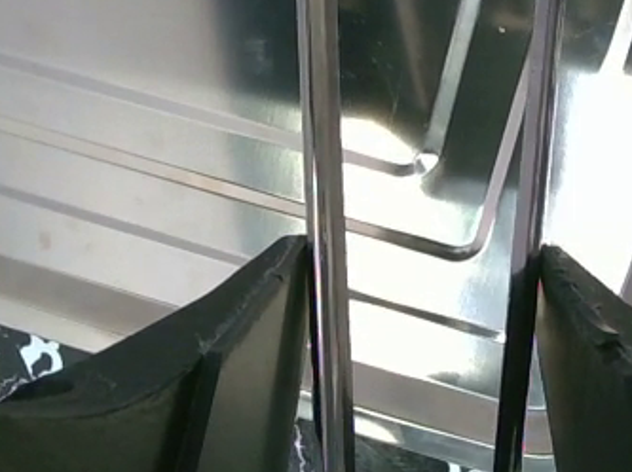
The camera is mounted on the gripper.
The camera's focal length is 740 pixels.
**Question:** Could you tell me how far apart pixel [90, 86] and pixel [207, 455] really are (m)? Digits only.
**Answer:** 0.185

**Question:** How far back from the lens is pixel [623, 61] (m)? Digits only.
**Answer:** 0.194

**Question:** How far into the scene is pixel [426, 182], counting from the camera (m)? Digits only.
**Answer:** 0.222

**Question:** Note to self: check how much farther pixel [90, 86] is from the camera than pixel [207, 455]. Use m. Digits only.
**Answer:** 0.160

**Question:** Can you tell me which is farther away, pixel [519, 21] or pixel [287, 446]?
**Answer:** pixel [519, 21]

